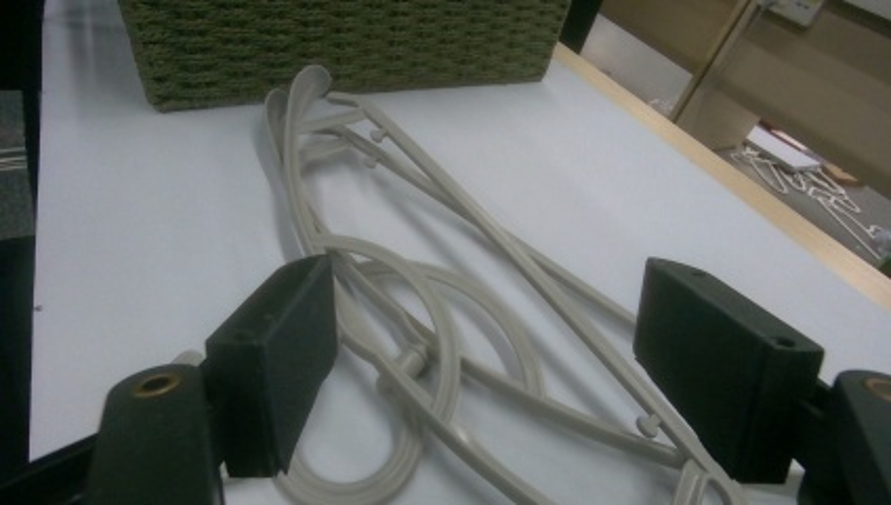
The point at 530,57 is 0.03 meters above the table.
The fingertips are 0.11 meters off the table.
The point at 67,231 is 0.00 meters above the table.
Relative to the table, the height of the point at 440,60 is 0.03 meters.
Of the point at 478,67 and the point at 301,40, the point at 301,40 is higher.
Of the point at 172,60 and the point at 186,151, the point at 172,60 is higher.
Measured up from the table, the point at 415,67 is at 0.02 meters.
